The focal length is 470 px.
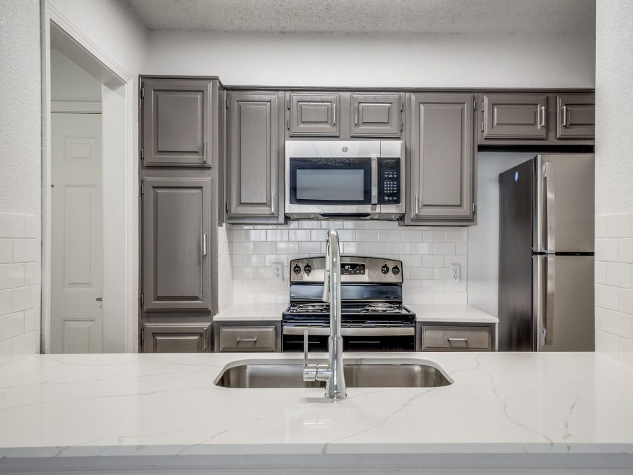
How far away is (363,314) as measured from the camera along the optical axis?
110 inches

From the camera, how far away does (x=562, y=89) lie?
294 centimetres

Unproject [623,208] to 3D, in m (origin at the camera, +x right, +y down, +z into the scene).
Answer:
(0.96, -0.09, 1.44)

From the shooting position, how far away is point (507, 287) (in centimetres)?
314

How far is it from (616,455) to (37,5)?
2204mm

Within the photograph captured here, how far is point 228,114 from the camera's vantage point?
299 cm

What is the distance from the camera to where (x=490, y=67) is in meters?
3.24

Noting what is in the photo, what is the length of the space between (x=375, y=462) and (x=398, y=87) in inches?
100

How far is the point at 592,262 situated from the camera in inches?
104

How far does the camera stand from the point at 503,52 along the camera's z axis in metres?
3.24

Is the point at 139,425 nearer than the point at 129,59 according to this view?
Yes

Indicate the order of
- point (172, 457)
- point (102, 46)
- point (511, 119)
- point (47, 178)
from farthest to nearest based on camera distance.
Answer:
point (511, 119), point (102, 46), point (47, 178), point (172, 457)

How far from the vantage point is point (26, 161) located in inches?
65.1

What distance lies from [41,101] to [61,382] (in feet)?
3.53

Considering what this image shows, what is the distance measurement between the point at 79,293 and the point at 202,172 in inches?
57.0

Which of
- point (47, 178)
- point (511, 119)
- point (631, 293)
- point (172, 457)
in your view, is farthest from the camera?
point (511, 119)

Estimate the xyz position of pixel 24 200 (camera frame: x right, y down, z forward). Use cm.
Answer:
(-100, -13, 164)

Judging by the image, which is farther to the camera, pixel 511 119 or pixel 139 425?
pixel 511 119

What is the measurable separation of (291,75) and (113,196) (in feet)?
4.74

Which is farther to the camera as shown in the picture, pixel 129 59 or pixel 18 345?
pixel 129 59

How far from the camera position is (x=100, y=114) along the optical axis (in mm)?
3490

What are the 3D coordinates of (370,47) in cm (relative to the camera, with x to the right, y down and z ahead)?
(38, -131, 326)

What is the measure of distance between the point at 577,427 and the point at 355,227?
2.48 metres
